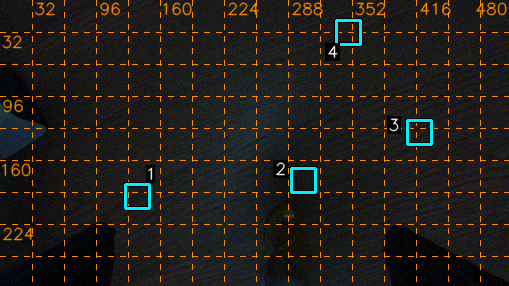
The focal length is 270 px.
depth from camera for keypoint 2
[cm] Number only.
34
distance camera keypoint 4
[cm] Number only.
34
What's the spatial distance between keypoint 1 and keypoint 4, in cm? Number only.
35
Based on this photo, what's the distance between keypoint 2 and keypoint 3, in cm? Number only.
16
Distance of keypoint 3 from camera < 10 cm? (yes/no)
No.
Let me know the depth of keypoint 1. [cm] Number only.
36
